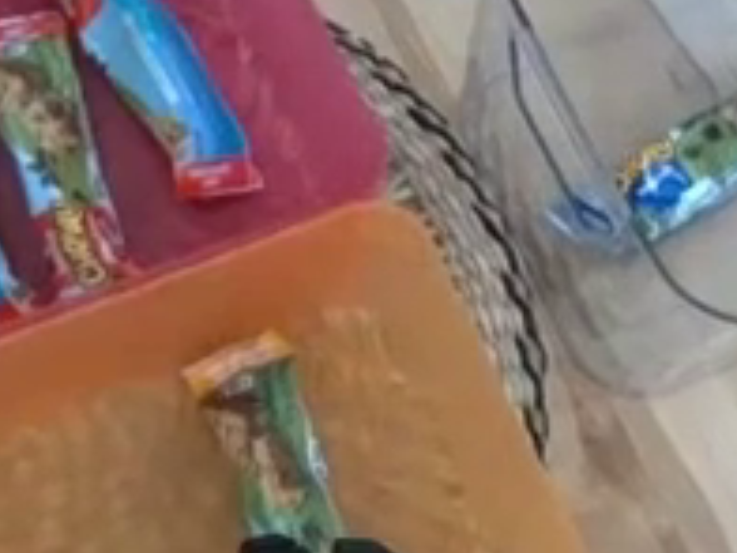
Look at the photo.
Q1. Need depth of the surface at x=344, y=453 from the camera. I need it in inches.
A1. approx. 17.2 in

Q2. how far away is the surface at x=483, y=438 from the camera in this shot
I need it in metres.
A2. approx. 0.401 m

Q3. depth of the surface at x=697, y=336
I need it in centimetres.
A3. approx. 48.0 cm

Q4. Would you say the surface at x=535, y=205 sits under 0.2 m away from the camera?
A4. no

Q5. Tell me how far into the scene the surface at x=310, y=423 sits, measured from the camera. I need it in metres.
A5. approx. 0.422 m

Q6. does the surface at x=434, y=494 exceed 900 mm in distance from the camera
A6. no

